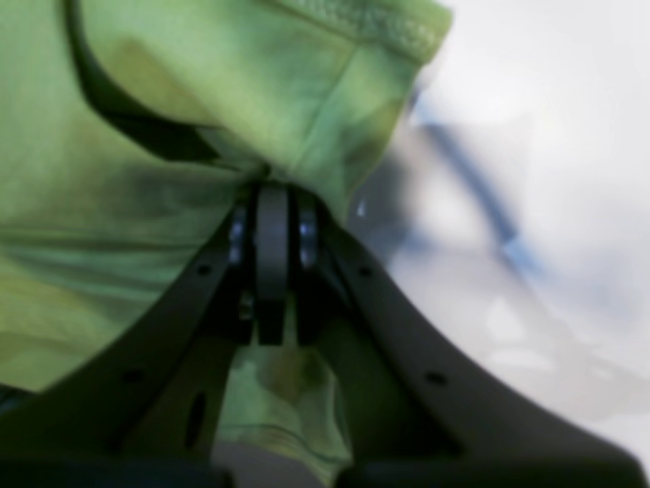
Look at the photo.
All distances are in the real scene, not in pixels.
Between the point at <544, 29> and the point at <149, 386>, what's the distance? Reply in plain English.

The distance separating the point at <544, 29> and the point at <149, 386> is roughly 10.6 centimetres.

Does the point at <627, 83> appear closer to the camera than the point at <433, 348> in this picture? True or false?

False

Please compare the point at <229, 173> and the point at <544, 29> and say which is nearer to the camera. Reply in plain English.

Looking at the point at <229, 173> and the point at <544, 29>, the camera sits closer to the point at <544, 29>.

